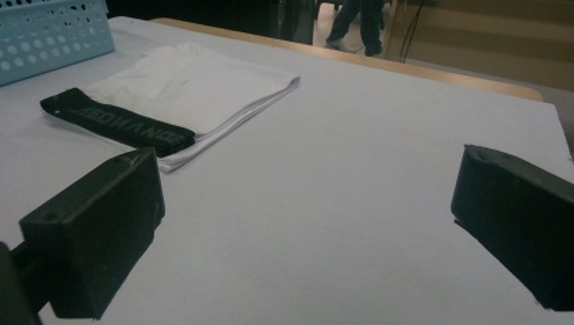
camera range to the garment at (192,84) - 373mm
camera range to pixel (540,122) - 316mm
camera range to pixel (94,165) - 254mm
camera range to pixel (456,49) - 1354mm
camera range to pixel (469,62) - 1361mm
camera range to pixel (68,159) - 261mm
